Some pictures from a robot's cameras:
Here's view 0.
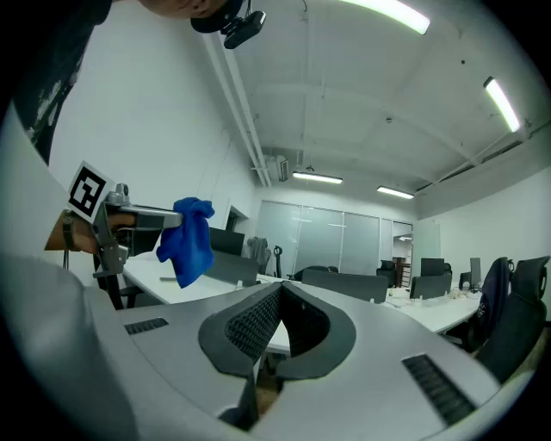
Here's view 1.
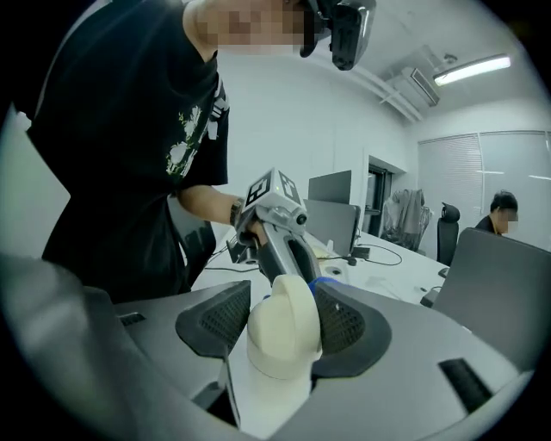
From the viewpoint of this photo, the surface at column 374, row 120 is 4.9 ft away.
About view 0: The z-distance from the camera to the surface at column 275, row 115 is 7.0 ft.
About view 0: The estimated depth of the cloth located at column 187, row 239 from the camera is 0.6 ft.
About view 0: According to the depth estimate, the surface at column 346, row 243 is 10.5 ft from the camera.
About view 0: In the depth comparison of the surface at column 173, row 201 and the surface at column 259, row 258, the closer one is the surface at column 173, row 201.
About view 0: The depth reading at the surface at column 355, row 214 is 10.9 ft.
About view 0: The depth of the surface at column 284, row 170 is 10.3 ft.
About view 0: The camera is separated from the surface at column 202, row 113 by 3.9 ft.
